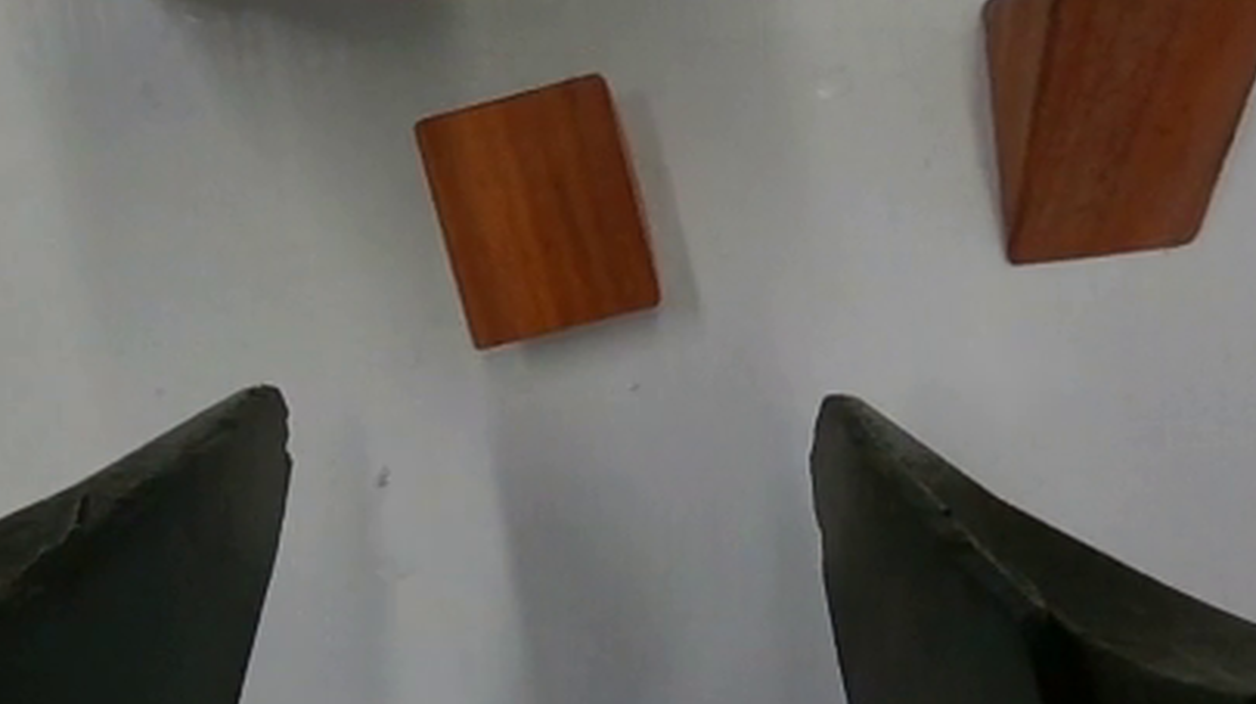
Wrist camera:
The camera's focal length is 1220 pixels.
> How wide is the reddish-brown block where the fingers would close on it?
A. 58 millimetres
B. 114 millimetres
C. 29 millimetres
C. 29 millimetres
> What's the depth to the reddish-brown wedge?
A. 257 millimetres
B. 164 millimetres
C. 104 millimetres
B. 164 millimetres
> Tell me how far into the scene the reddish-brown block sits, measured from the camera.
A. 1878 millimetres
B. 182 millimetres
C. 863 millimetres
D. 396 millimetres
B. 182 millimetres
